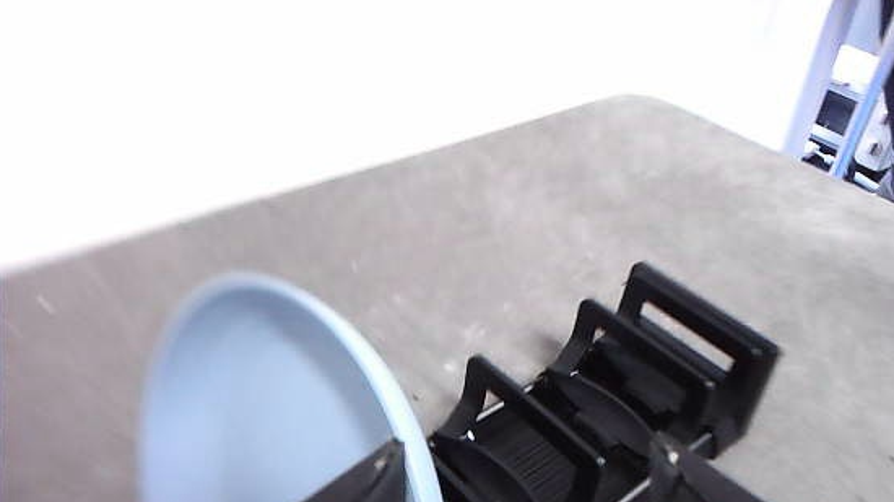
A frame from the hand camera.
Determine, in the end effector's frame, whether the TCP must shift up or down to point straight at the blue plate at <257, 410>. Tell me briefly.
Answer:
It's down.
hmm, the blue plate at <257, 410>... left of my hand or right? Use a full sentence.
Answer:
Relative to my fingers, the blue plate at <257, 410> is on my left.
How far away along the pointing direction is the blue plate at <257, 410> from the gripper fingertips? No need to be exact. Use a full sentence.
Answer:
Only counting the approach direction, the blue plate at <257, 410> is forward of the fingertip plane by 17 centimetres.
